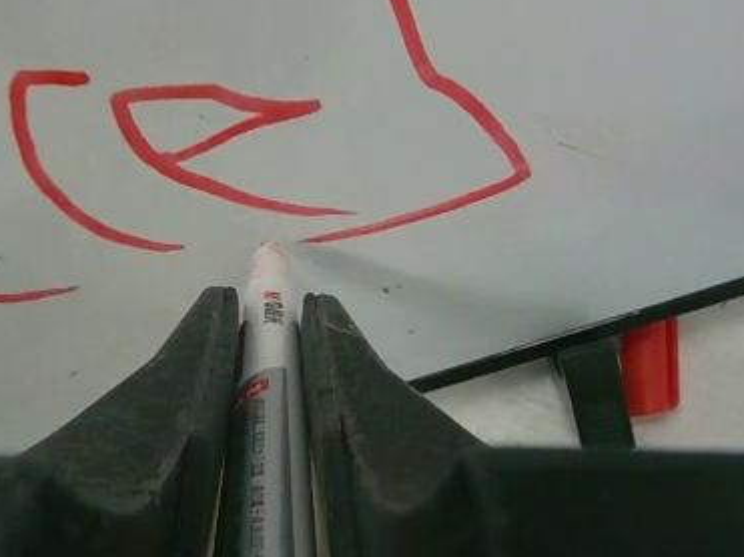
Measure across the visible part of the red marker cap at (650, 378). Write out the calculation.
True span ≈ 2.3 cm
Edges: (650, 325), (650, 415)
Span in the image = 415 - 325 = 90 px
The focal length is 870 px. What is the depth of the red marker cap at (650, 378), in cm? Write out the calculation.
Distance from the camera = focal length × true span / span in the image = 870 × 2.3 / 90 = 22.2 cm
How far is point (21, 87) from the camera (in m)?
0.176
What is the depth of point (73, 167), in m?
0.187
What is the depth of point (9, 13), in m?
0.167
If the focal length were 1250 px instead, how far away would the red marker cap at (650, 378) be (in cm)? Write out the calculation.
Distance from the camera = focal length × true span / span in the image = 1250 × 2.3 / 90 = 31.9 cm
